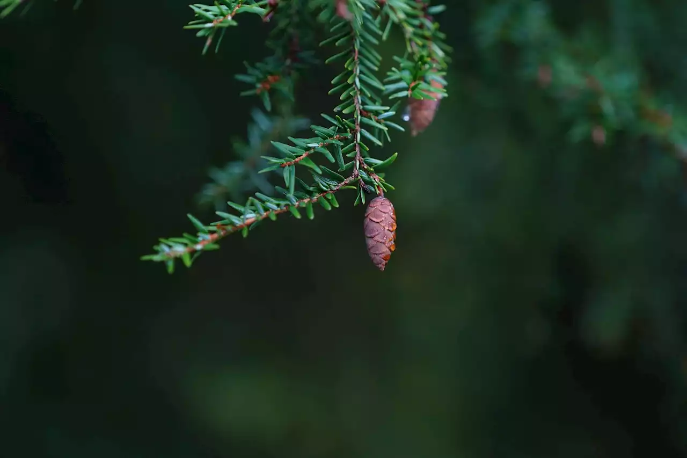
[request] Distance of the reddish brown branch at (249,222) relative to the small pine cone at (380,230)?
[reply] 3.9 cm
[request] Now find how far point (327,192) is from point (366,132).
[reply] 2.3 cm
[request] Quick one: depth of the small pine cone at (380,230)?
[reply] 21.3 cm
